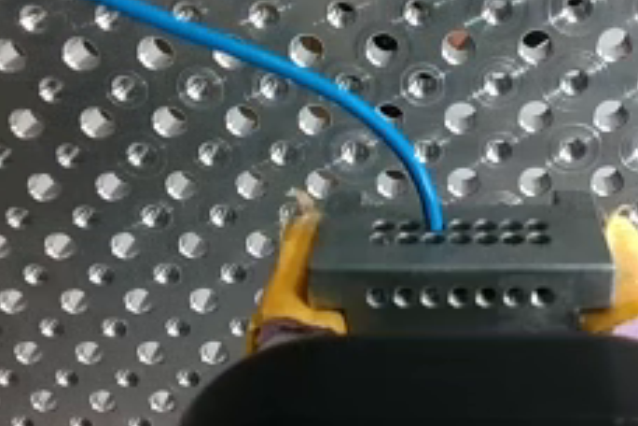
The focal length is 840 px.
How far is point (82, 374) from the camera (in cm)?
27.3
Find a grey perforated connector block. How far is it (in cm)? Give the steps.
Position in the image: (496, 276)
Edges: (311, 267), (611, 263)
Size in the image = √((611 - 311)² + (267 - 263)²) = 300 px
Actual size ≈ 4.0 cm
Distance from the camera = focal length × actual size / size in the image = 840 × 4.0 / 300 = 11.2 cm
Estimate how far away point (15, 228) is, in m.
0.250
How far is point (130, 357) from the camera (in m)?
0.269
